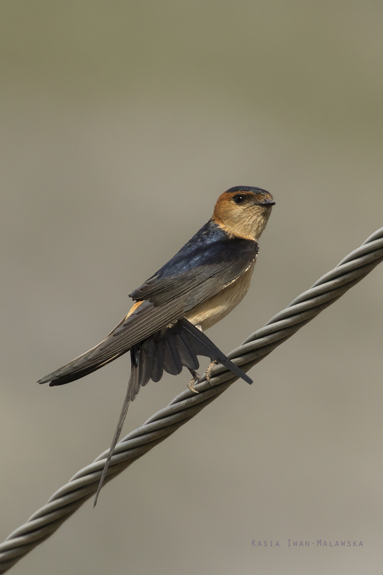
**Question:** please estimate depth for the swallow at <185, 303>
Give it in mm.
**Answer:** 379 mm

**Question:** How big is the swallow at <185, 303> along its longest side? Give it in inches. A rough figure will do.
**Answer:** 6 in

